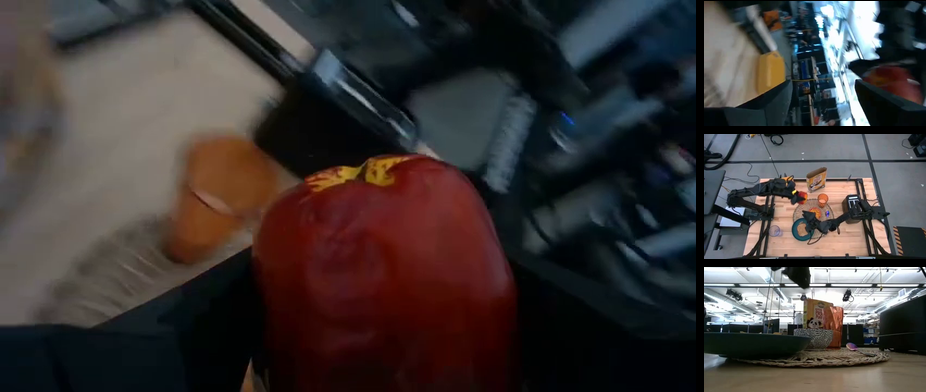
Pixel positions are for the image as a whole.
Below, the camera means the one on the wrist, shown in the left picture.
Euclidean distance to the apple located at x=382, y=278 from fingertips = 3.7 centimetres
